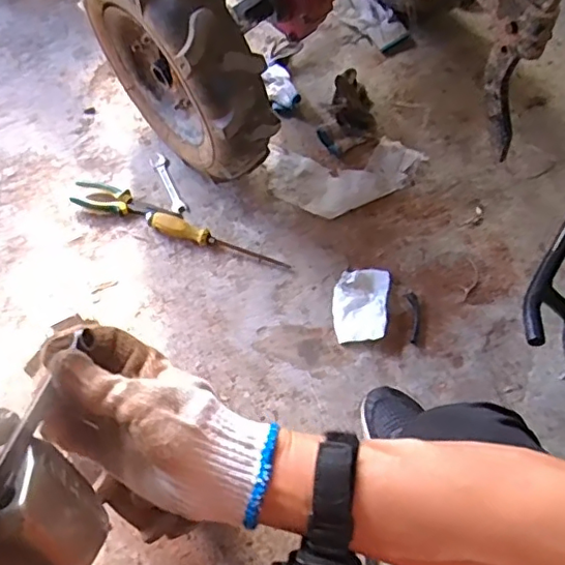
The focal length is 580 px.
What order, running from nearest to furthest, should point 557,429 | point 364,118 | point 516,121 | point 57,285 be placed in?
1. point 557,429
2. point 57,285
3. point 364,118
4. point 516,121

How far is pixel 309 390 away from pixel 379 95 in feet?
2.26

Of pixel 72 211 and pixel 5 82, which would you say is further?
pixel 5 82

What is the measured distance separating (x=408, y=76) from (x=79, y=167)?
0.75 m

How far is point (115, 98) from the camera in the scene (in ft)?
4.22

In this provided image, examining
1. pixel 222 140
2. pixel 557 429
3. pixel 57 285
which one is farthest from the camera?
pixel 57 285

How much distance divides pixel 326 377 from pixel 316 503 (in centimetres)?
67.2

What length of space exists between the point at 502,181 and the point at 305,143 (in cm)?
43.3

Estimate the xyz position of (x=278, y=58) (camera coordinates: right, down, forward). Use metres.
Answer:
(-0.008, -0.501, 1.296)

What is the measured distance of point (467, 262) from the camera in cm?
114.9

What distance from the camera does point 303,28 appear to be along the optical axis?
3.546 feet

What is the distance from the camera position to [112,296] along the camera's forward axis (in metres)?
1.07

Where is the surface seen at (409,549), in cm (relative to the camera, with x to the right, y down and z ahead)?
(7.6, 16.1, 34.9)

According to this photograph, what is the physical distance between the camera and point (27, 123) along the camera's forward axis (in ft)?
4.08

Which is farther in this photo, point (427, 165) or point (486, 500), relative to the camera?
point (427, 165)

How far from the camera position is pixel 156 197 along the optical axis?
1178 mm

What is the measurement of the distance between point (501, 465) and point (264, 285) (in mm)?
787

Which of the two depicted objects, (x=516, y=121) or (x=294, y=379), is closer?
(x=294, y=379)

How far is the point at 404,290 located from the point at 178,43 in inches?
23.15

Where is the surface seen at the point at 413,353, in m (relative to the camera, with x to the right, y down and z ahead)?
(0.237, 0.128, 1.049)

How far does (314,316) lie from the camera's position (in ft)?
3.55

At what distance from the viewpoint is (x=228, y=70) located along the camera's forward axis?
804 millimetres

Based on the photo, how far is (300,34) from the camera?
1108mm
